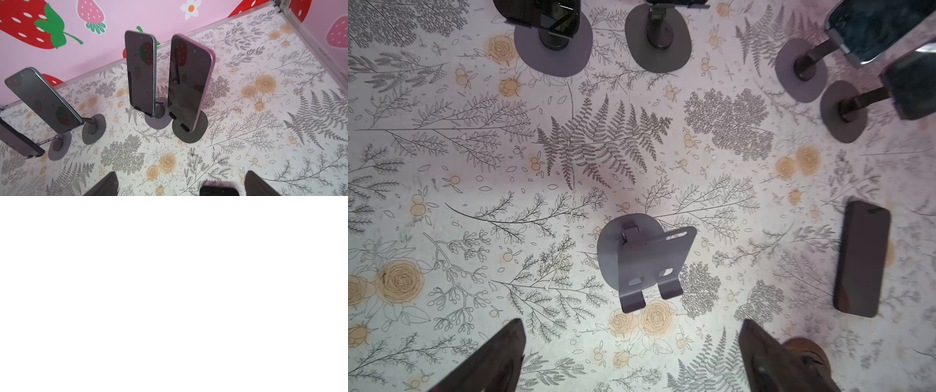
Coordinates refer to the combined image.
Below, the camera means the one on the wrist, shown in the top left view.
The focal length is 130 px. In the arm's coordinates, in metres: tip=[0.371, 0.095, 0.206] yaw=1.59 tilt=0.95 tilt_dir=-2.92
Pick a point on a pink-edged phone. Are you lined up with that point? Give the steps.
Pink-edged phone: at (188, 80)
Spot straight below the gripper: (206, 175)
Gap right in the image ≈ 0.000 m
Gap up in the image ≈ 0.115 m
Image right, in the arm's axes = (cos(yaw), sin(yaw)) = (cos(1.59), sin(1.59)) = (-0.019, 1.000)
Image up, in the arm's axes = (-sin(yaw), cos(yaw)) = (-1.000, -0.019)
Move = gap right × image right + gap up × image up = 0.000 × (-0.019, 1.000) + 0.115 × (-1.000, -0.019) = (-0.115, -0.002) m
Target = tip + move = (0.371, 0.095) + (-0.115, -0.002) = (0.256, 0.093) m
Length of the move = √((-0.115)² + (-0.002)²) = 0.115 m
Lined up (within 0.02 m)? 0.115 ≥ 0.02, so no
